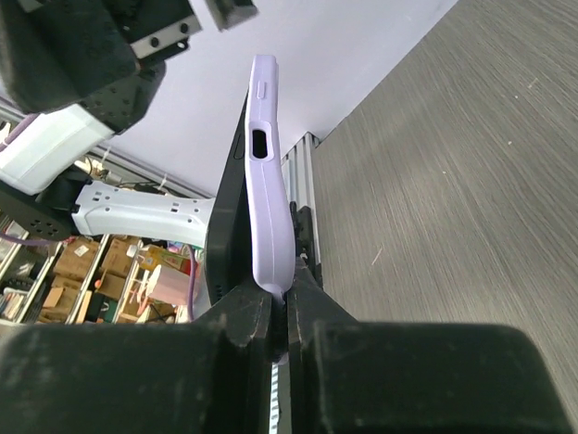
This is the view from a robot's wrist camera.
(1) Tell me how far into the scene the point at (x=369, y=185) sits, measured from the camera.
Solution: 51.9 centimeters
(2) distance camera the point at (x=155, y=313)
Solution: 287.9 centimeters
(3) depth of the point at (x=328, y=99)
Solution: 70.7 centimeters
(4) Which has the larger distance to the camera, the point at (x=177, y=267) or the point at (x=238, y=29)?
Solution: the point at (x=177, y=267)
(5) quick q: the point at (x=447, y=46) under 40 centimeters from the cam? Yes or no?
Solution: no
(6) i need the depth for the point at (x=414, y=155)
Solution: 46.4 centimeters
(7) What is the distance between the point at (x=177, y=267) and the point at (x=155, y=313), measured point to point?
Solution: 218.7 centimeters
